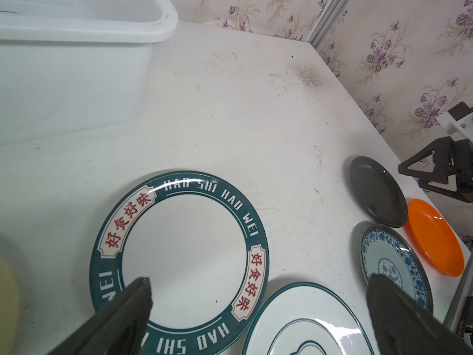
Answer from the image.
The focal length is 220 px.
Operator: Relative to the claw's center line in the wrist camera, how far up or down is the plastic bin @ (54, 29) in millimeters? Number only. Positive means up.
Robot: 94
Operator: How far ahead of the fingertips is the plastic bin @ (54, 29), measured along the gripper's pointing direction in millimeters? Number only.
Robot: 108
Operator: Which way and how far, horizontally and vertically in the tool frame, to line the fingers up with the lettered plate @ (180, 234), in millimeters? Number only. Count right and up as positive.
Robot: (-92, -96)
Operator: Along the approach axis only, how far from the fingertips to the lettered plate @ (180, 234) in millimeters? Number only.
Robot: 128
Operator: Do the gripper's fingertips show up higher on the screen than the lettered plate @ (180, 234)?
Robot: no
